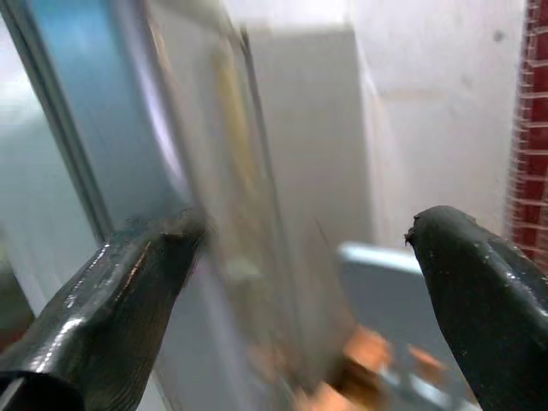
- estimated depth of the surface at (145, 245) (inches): 2.7
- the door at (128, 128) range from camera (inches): 3.5
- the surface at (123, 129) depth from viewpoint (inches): 3.5
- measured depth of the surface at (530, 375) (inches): 2.3
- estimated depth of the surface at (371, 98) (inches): 32.6
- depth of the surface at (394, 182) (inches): 34.8
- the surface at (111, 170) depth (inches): 3.7
